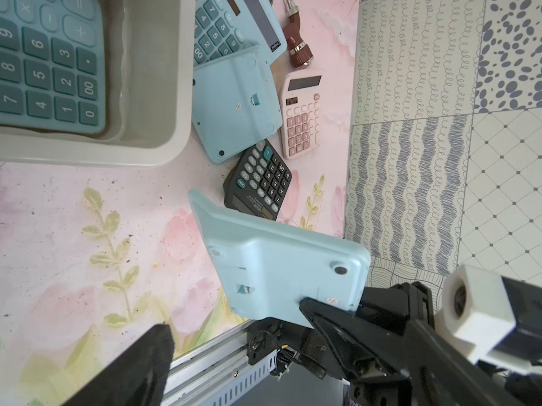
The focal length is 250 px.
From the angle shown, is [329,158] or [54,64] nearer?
[54,64]

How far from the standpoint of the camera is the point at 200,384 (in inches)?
15.73

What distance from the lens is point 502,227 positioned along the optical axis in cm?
48.4

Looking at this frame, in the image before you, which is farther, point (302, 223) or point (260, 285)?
point (302, 223)

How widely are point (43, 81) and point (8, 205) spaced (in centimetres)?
11.0

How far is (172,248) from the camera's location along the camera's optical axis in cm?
34.6

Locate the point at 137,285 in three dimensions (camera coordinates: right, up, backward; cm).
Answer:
(-16.3, -9.5, -32.0)

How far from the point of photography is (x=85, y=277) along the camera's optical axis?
28.2cm

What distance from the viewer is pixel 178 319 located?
0.363m

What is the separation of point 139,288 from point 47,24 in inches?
10.25

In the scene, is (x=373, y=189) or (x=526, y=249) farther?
(x=373, y=189)

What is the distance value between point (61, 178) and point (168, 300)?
185 mm

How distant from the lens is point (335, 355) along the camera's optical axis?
203 millimetres

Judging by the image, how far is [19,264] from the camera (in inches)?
9.73

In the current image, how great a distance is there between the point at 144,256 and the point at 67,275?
0.237 feet

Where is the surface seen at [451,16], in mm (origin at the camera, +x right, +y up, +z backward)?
(415, 401, -527)

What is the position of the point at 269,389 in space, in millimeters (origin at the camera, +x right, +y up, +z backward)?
(0, -357, -514)

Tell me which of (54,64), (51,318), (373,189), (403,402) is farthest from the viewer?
(373,189)

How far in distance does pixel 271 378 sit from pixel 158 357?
1.684ft

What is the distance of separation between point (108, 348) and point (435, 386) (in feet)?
1.139

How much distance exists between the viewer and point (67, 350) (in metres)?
0.280

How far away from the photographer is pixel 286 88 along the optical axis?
41.4 centimetres

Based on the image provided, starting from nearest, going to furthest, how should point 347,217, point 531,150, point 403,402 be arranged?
point 403,402 → point 531,150 → point 347,217
